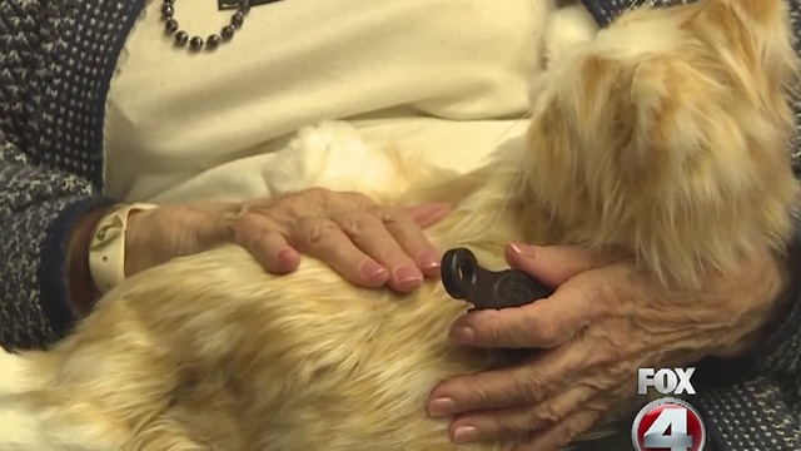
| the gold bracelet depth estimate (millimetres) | 1026 |
